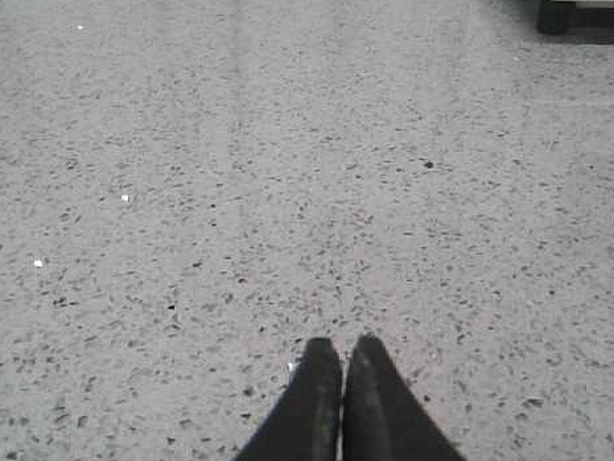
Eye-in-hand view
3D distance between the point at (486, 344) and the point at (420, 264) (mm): 37
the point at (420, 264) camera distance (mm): 209
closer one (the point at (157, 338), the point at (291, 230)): point at (157, 338)
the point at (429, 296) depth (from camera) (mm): 197
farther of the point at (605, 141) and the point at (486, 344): point at (605, 141)
